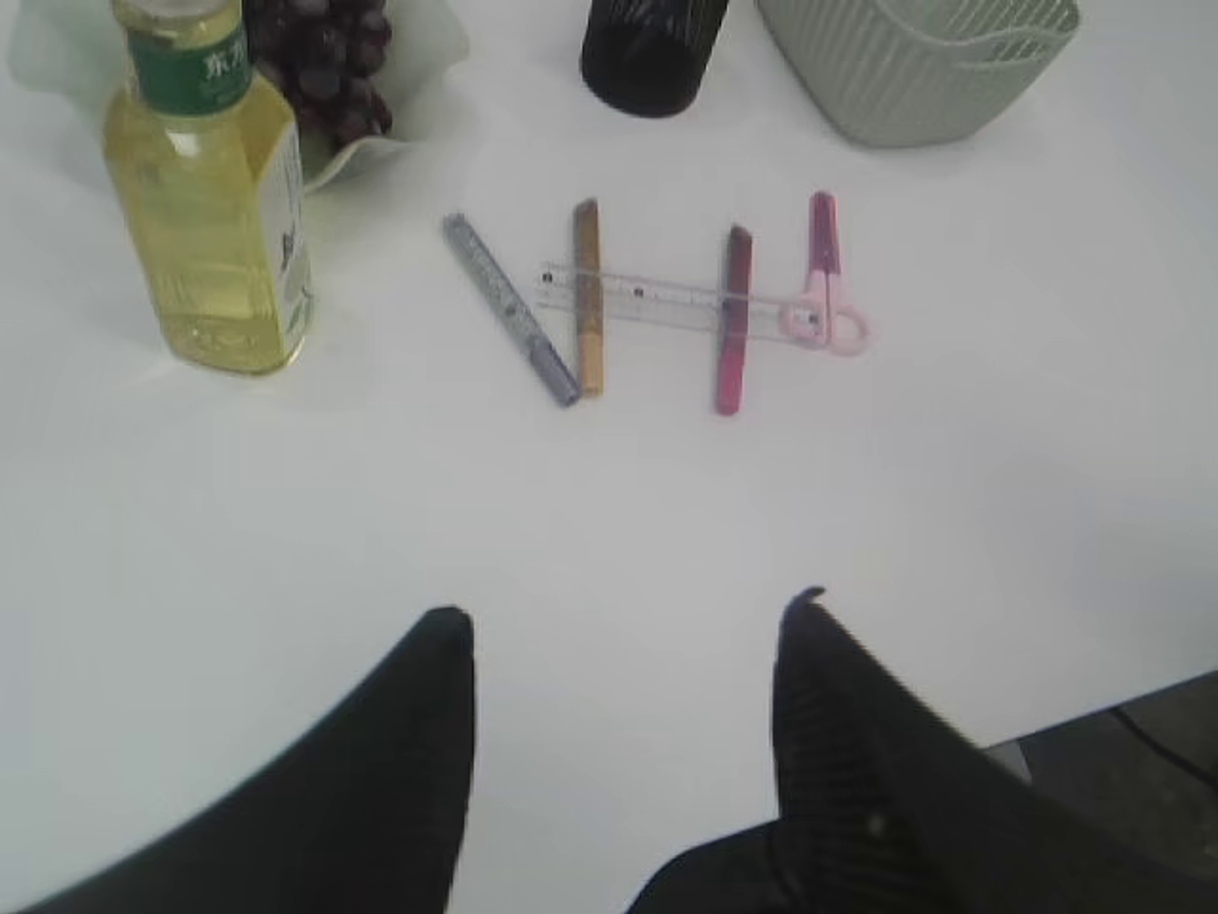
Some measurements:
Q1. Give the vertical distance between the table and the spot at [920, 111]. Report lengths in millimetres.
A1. 40

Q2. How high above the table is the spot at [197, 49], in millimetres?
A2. 172

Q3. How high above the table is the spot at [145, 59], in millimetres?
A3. 167

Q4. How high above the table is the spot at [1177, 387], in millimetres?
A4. 0

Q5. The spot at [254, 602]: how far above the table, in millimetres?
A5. 0

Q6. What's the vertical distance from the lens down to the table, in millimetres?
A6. 402

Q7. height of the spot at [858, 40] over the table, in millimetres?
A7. 65

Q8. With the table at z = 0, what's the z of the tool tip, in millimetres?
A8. 285

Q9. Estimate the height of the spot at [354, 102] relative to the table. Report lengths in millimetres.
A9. 56

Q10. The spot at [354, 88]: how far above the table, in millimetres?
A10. 57

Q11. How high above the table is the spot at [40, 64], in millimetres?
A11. 45

